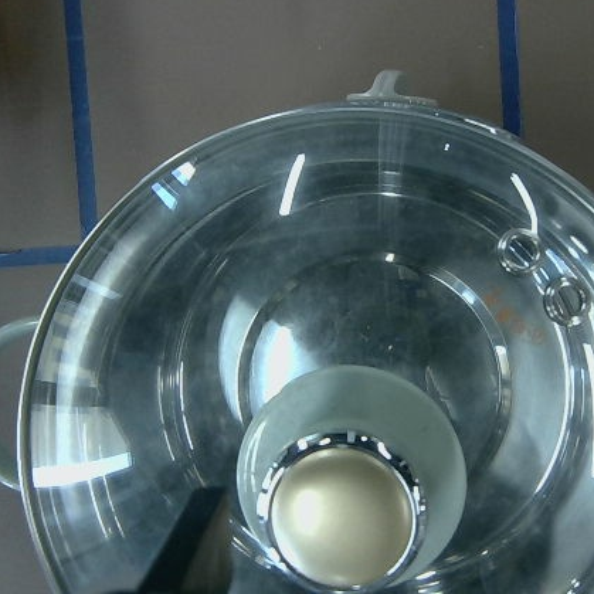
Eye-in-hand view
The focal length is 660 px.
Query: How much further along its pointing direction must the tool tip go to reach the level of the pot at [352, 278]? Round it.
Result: 0.15 m
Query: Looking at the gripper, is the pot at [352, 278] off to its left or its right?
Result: left
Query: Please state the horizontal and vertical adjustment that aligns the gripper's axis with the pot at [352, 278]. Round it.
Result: left 0.02 m; up 0.03 m
